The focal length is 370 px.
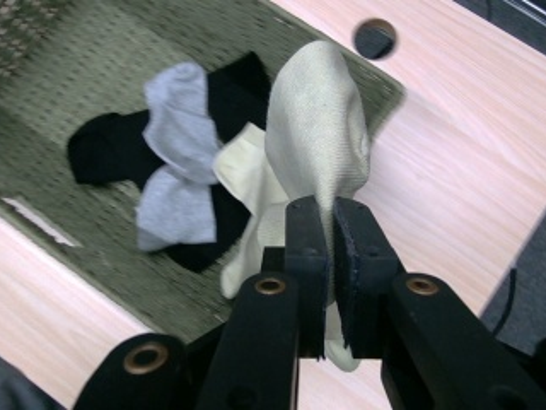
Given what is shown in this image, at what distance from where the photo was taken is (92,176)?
0.392 meters

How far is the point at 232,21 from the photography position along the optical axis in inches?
14.44

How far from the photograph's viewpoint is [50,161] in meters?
0.419

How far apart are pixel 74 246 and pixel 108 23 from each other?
267mm

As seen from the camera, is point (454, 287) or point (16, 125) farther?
point (16, 125)

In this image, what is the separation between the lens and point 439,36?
396mm

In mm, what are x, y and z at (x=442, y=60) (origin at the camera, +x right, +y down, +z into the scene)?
(185, -157, 393)

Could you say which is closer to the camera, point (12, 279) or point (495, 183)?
point (495, 183)

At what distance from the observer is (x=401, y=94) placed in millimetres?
273

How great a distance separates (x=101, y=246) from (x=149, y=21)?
0.255 m

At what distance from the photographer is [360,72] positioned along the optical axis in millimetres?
289

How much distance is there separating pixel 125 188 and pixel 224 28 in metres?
0.200

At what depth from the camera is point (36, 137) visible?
423 mm

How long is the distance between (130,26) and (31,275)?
29.8cm

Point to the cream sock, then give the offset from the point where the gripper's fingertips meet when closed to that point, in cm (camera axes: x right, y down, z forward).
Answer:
(318, 128), offset (0.1, -3.2, 1.1)

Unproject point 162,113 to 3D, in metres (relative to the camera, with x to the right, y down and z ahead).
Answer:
(-0.108, -0.090, 0.372)

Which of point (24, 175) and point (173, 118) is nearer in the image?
point (173, 118)

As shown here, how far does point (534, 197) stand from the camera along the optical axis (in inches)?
14.63
